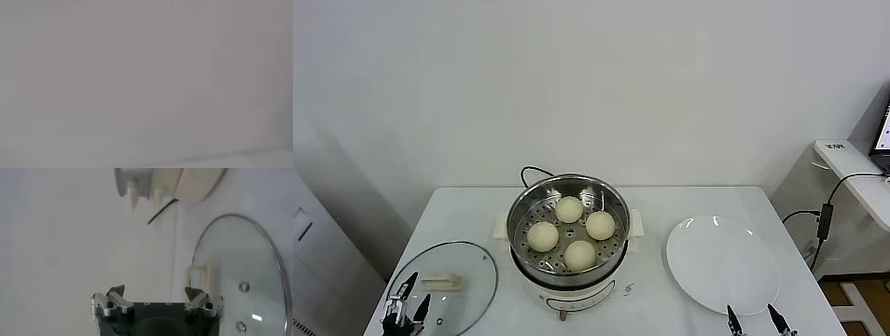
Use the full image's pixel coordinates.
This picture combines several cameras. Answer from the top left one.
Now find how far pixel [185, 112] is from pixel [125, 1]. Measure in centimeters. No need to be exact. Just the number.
23

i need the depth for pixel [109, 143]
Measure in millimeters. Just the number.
710

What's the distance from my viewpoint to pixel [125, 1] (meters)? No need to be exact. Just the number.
0.67

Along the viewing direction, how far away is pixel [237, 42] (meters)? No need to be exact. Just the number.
0.70

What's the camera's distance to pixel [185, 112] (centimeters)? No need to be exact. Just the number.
71

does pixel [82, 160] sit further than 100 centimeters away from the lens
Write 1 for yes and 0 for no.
0

